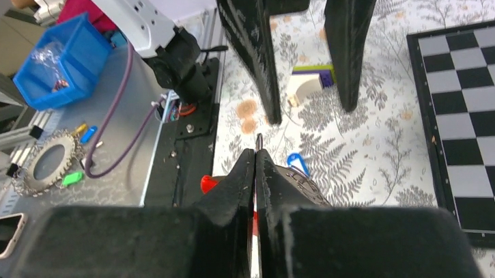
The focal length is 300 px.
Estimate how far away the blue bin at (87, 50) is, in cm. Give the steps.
Physical size: about 24.9 cm
Opposite edges: (23, 96), (103, 37)
Size in pixels = sqrt((103 - 23)^2 + (96 - 37)^2) = 99 px
Depth = focal length * physical size / size in pixels = 300 * 24.9 / 99 = 75.5 cm
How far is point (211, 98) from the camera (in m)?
0.56
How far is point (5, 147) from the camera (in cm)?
75.9
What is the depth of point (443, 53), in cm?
42.1
